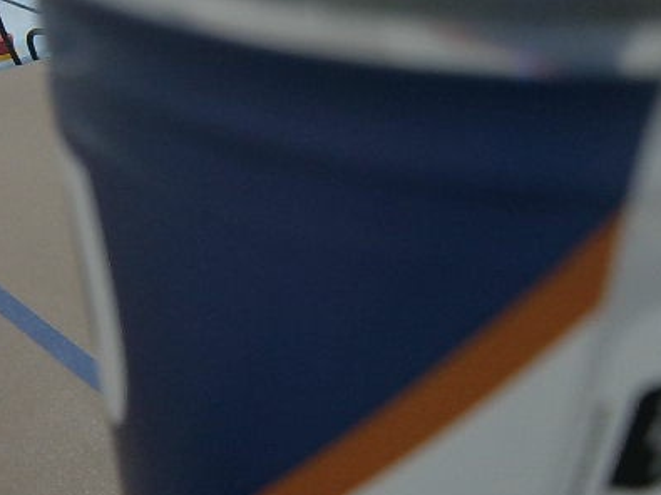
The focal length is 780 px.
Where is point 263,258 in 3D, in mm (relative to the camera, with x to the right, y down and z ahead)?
(-10, 2, 112)

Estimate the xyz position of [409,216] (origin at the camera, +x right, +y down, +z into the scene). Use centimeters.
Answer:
(1.0, -0.4, 10.4)

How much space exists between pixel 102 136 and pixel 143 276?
0.032 meters

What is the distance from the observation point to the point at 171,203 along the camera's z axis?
0.417ft

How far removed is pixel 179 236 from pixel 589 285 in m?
0.063

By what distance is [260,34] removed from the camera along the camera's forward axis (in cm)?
12.1

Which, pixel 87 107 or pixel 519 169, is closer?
pixel 519 169

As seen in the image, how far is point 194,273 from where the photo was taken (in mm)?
123

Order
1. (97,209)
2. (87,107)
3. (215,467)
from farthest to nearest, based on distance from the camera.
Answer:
(97,209), (87,107), (215,467)

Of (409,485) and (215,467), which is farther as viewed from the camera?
(215,467)

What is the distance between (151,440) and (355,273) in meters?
0.067

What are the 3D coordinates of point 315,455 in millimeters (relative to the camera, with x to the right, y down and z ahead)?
(-2, 29, 109)

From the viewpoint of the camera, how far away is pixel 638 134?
0.112 meters

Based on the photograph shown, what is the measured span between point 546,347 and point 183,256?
0.058 metres

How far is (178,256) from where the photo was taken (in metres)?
0.126

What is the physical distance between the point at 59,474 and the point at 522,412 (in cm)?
20.8

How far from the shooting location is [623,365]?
10.8 centimetres

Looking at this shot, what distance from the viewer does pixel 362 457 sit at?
0.347 feet

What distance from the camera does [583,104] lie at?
0.335 feet

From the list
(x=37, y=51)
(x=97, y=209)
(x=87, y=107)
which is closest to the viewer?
(x=87, y=107)

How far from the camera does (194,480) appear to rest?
0.449 feet

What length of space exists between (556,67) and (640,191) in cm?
2.4

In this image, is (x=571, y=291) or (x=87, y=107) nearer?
(x=571, y=291)
